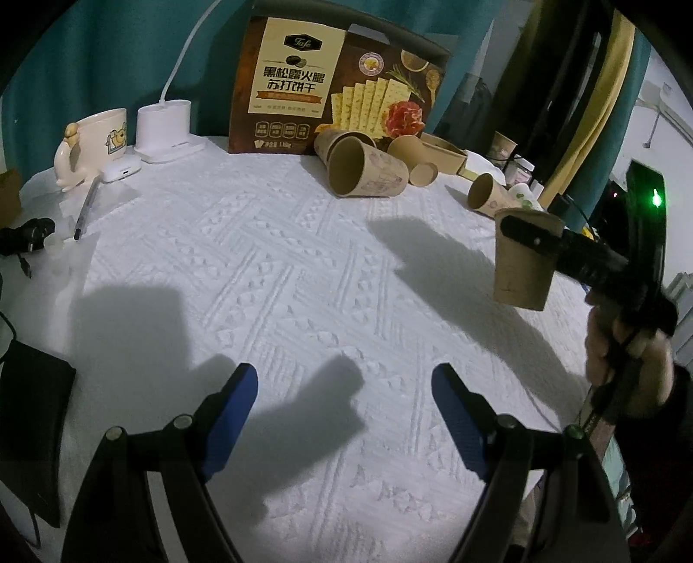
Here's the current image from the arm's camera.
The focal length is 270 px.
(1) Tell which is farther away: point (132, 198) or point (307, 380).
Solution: Point (132, 198)
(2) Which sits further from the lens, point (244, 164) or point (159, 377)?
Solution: Point (244, 164)
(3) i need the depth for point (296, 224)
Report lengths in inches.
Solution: Roughly 9.6in
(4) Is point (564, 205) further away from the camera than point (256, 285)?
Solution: Yes
